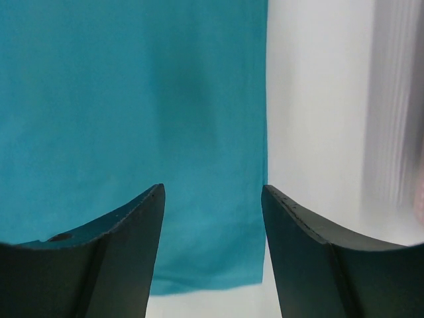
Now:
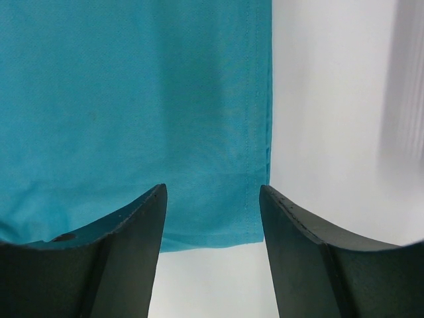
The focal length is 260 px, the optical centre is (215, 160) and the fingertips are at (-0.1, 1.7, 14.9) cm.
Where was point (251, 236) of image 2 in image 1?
[251, 278]
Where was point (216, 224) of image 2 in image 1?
[218, 268]
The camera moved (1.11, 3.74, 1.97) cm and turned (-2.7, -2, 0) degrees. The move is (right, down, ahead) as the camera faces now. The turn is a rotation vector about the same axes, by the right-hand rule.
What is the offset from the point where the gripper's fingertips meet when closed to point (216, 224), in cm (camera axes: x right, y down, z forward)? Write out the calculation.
Match in image 1: (218, 268)
Lens distortion: small
Corrected for the turn = (218, 268) rotated by (2.7, 2, 0) degrees = (227, 254)
Shift in y = 254 − 224 = 30 px
Pixels from centre = 254 − 160 = 94 px
Depth = (focal length × move down − pixels from centre × move ahead) / shift = (260 × 3.74 − 94 × 1.97) / 30 = (972.4 − 185.18) / 30 = 787.22 / 30 = 26.2 cm
Right of the camera = (x − centre x) × depth / focal length = (216 − 215) × 26.2 / 260 = 0.1 cm
Down from the camera = (y − centre y) × depth / focal length = (224 − 160) × 26.2 / 260 = 6.4 cm
Offset = (right, down, depth) − fingertips = (0.1, 6.4, 26.2) − (-0.1, 1.7, 14.9) = (0.2, 4.7, 11.3) cm
Between the fingers? no
